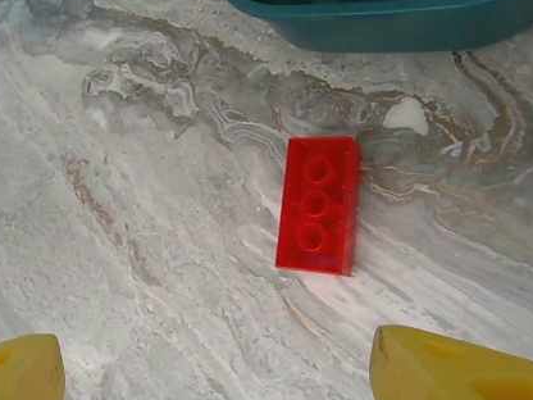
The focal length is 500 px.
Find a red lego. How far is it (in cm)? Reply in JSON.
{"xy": [320, 186], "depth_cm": 23.6}
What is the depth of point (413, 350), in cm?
7.8
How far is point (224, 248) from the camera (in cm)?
27.5
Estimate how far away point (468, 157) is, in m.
0.23
